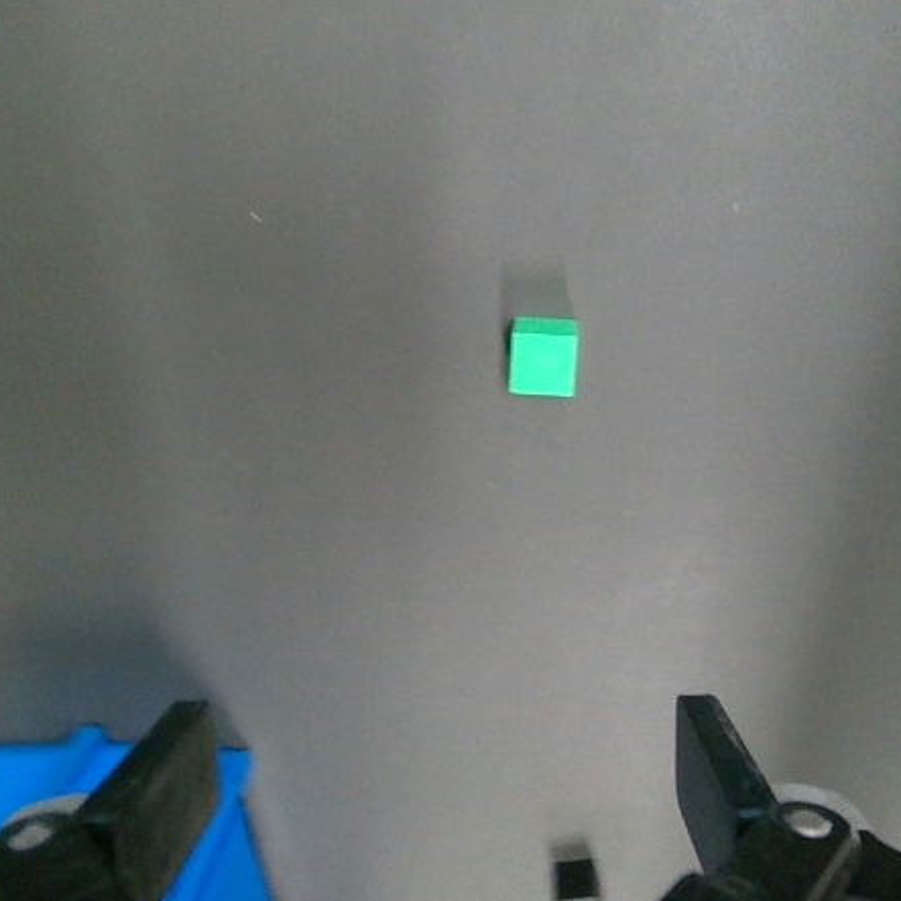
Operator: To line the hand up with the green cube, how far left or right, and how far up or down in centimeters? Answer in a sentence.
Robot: Getting the TCP in line with the green cube takes 3.5 centimeters to the right and 9.8 centimeters up.
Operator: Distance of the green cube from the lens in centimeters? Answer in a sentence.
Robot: Judging by eye, the green cube is 43.0 centimeters from the camera.
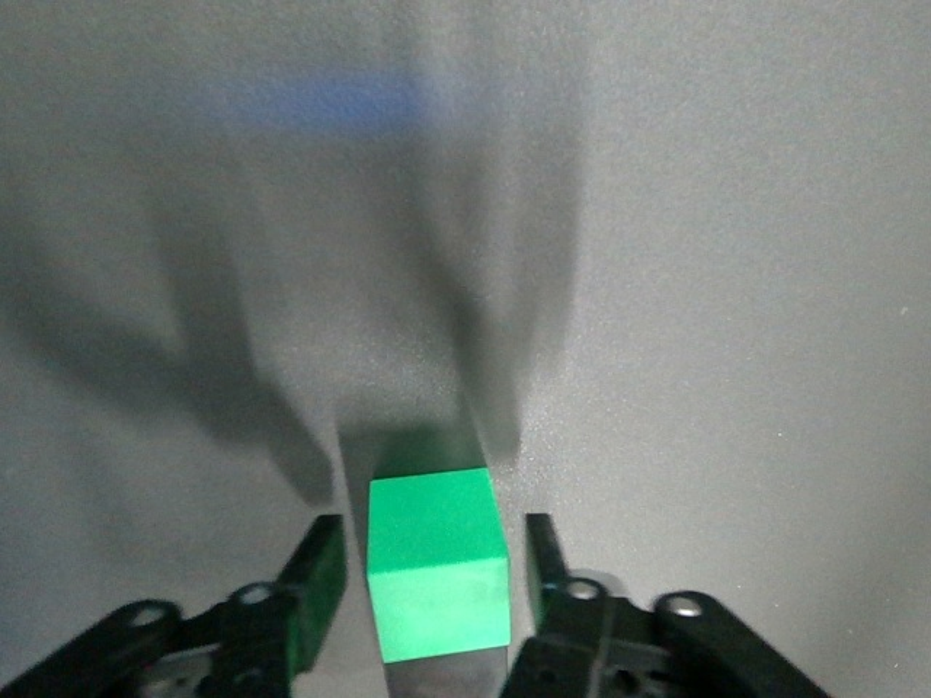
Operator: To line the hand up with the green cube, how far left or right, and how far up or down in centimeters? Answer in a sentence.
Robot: Getting the TCP in line with the green cube takes 0.3 centimeters to the right and 2.0 centimeters up.
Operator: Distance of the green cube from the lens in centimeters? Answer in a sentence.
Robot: Judging by eye, the green cube is 13.1 centimeters from the camera.
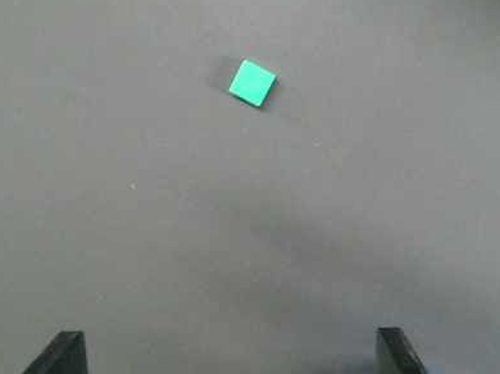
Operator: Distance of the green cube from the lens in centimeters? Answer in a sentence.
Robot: Judging by eye, the green cube is 50.3 centimeters from the camera.
